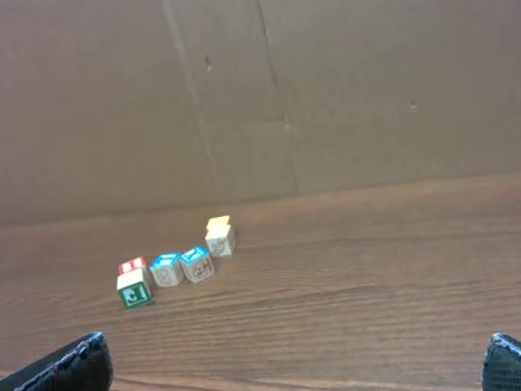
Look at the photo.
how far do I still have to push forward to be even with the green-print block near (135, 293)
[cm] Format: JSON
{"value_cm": 30}
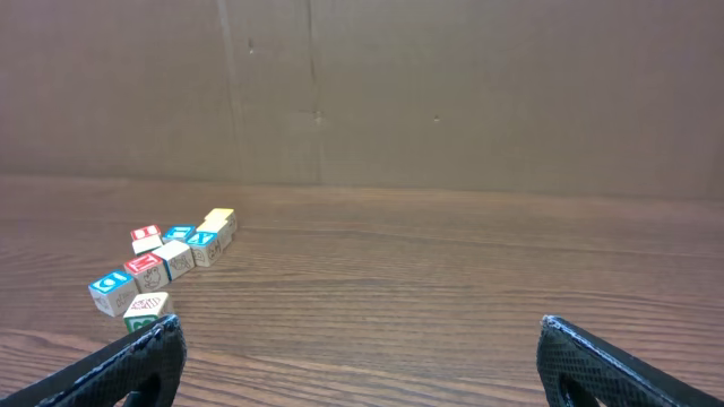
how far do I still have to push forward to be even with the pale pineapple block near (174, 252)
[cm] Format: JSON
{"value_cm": 28}
